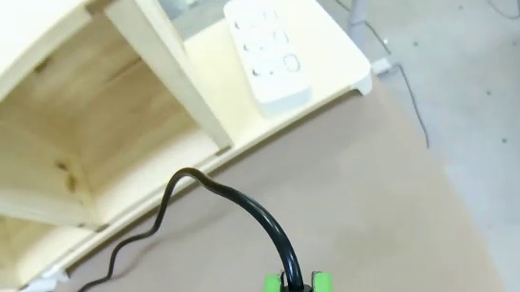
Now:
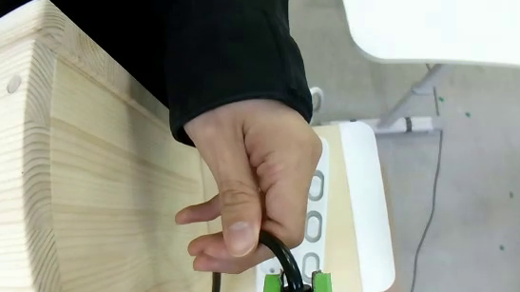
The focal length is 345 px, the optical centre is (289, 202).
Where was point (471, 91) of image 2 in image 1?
[410, 24]
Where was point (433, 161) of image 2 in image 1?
[405, 92]
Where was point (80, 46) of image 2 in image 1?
out of view
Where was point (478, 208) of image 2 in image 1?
[465, 115]
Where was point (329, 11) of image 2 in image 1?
hidden
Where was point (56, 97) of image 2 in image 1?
out of view
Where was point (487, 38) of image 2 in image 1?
out of view
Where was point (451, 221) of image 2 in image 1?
[446, 135]
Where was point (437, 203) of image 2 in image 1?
[426, 125]
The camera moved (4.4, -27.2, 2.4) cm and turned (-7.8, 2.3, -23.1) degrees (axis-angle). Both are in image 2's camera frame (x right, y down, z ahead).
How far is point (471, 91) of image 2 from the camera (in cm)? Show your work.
In image 1: (410, 24)
Lens distortion: too large to triangulate
Estimated depth ≈ 137.8 cm
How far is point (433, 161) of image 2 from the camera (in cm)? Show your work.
In image 1: (405, 92)
Lens distortion: too large to triangulate
Estimated depth ≈ 136.0 cm
